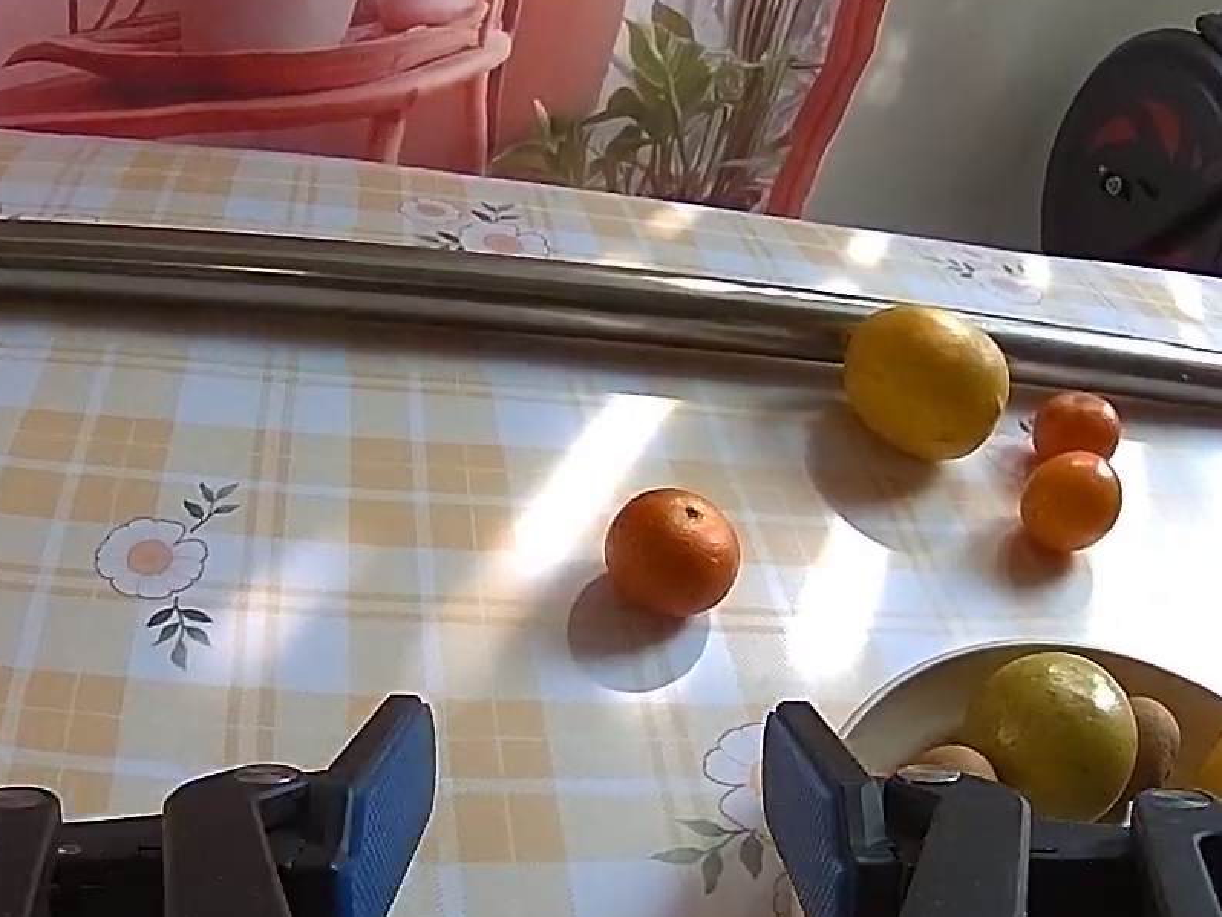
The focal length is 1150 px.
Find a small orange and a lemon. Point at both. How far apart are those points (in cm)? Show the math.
Small orange: pixel (669, 539), depth ≈ 31.1 cm
Lemon: pixel (924, 374), depth ≈ 39.0 cm
Offset across the image ≈ 10.8 cm
Depth offset = 39.0 − 31.1 = 7.9 cm
Straight-line distance = √(offset across the image² + depth offset²) = √(10.8² + 7.9²) = 13.4 cm
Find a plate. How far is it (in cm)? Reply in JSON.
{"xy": [916, 712], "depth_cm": 28.7}
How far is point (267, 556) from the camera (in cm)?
30.9
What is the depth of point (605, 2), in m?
0.86
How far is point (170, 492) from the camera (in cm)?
32.0
